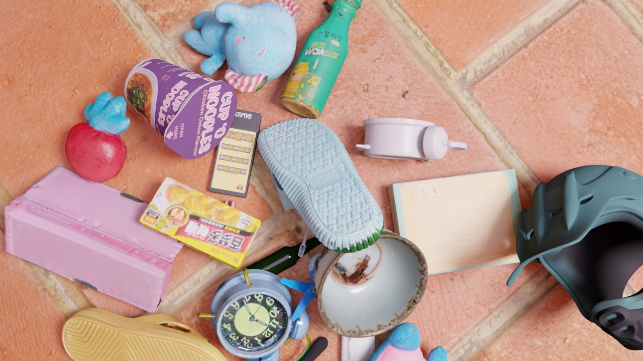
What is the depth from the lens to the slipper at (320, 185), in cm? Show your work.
Edges: (284, 121), (360, 250)
True size parallel to the image plane ≈ 21.0 cm
Apparent size = √((360 − 284)² + (250 − 121)²) = 150 px
Focal length ≈ 460 px
Depth = focal length × true size ÷ apparent size = 460 × 21.0 ÷ 150 = 64.4 cm
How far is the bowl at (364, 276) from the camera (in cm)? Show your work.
Edges: (314, 283), (427, 283)
True size parallel to the image plane ≈ 15.8 cm
Apparent size = 427 − 314 = 113 px
Depth = focal length × true size ÷ apparent size = 460 × 15.8 ÷ 113 = 64.3 cm
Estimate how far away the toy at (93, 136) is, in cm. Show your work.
Edges: (101, 92), (101, 182)
True size parallel to the image plane ≈ 13.0 cm
Apparent size = 182 − 92 = 90 px
Depth = focal length × true size ÷ apparent size = 460 × 13.0 ÷ 90 = 66.4 cm
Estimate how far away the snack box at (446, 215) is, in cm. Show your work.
Edges: (393, 225), (521, 209)
True size parallel to the image plane ≈ 19.7 cm
Apparent size = √((521 − 393)² + (225 − 209)²) = 129 px
Depth = focal length × true size ÷ apparent size = 460 × 19.7 ÷ 129 = 70.2 cm
